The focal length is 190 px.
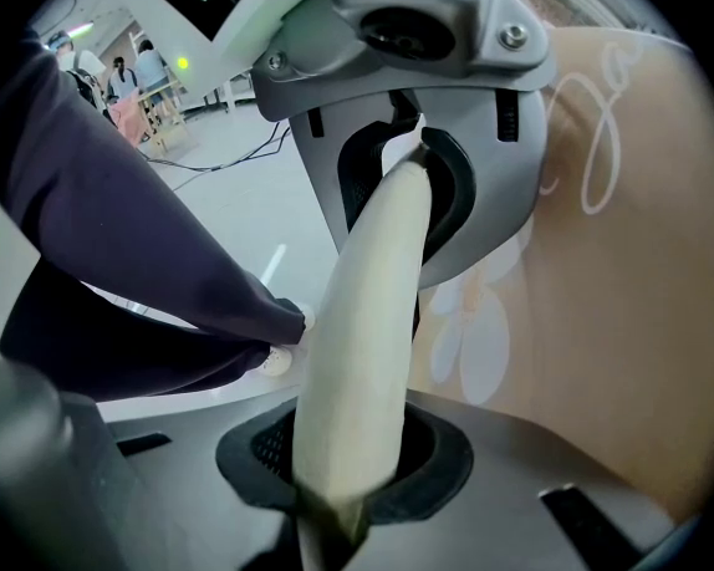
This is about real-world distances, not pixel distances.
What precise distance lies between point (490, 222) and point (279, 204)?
1.09m

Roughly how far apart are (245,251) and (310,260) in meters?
0.36

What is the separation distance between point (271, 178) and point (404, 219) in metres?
1.25

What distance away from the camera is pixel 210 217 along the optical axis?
3.133ft

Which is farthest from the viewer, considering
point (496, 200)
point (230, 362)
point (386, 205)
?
point (230, 362)

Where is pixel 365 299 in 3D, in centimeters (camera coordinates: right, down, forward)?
(0.3, 0.5, 6.7)

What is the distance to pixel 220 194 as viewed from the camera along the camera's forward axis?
1.00 meters

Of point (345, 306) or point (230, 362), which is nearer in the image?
point (345, 306)

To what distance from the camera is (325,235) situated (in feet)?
2.86

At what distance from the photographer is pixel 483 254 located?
80 mm

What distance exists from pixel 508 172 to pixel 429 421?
0.10 meters

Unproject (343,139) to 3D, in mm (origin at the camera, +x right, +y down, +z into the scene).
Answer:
(-6, -69, 76)

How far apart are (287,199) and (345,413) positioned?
110.5 cm

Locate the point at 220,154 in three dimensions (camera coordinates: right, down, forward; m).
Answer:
(-1.068, -1.055, 1.118)

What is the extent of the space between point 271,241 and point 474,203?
965 millimetres

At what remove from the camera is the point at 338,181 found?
0.09m

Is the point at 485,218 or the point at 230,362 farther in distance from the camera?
the point at 230,362

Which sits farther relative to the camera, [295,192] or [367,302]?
[295,192]

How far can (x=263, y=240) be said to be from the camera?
2.909 feet

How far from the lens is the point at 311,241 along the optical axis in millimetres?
867

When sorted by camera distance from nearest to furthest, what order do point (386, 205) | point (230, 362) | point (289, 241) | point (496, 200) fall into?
point (496, 200) → point (386, 205) → point (230, 362) → point (289, 241)

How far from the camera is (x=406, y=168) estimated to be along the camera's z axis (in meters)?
0.08

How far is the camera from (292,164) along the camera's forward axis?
103.8 centimetres
